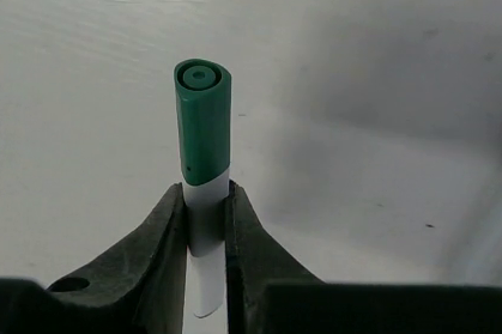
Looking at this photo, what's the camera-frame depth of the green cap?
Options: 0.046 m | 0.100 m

0.100 m

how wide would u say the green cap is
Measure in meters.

0.011 m

